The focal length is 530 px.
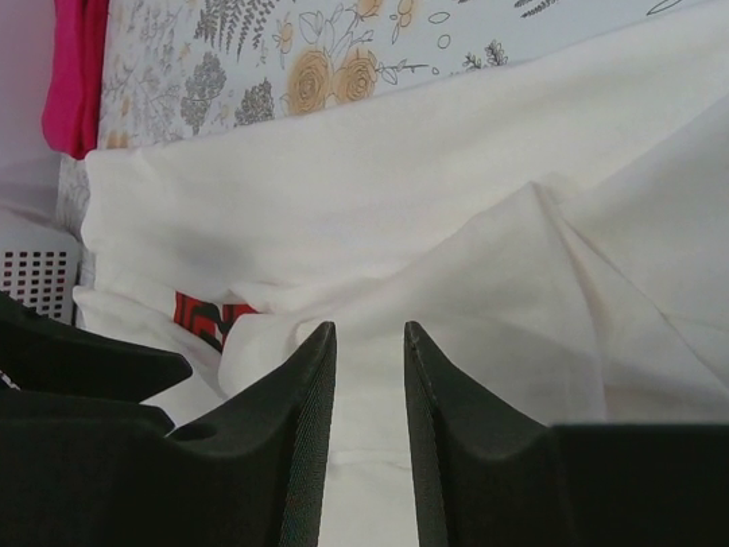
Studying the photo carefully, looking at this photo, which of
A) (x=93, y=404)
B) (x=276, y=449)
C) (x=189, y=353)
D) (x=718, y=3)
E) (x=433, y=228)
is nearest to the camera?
(x=276, y=449)

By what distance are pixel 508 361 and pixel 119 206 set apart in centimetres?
44.0

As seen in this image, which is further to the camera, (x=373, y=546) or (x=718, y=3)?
(x=373, y=546)

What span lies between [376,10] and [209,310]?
21.8 cm

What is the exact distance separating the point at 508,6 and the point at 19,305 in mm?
260

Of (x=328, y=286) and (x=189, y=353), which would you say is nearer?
(x=328, y=286)

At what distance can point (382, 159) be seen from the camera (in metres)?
0.224

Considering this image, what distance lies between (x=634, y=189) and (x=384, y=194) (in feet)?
0.337

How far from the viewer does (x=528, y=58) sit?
181 mm

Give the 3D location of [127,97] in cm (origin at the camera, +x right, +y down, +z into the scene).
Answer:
(-23.3, -17.3, 51.8)

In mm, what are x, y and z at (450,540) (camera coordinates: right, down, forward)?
(10, 31, 62)

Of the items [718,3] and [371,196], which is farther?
[371,196]

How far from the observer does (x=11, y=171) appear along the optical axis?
2.459 ft

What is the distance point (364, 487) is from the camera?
230mm

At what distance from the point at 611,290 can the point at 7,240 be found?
608 millimetres

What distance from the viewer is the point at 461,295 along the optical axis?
175 mm

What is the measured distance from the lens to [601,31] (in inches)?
6.35

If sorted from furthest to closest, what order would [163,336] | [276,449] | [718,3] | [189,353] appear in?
[163,336], [189,353], [718,3], [276,449]

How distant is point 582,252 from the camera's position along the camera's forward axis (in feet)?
0.507

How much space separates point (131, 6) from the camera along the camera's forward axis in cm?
52.0

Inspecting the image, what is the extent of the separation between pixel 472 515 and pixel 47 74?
89.0 centimetres

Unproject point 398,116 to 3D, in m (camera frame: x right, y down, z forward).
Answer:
(0.014, -0.064, 0.216)

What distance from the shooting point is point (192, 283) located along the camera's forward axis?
0.375 metres
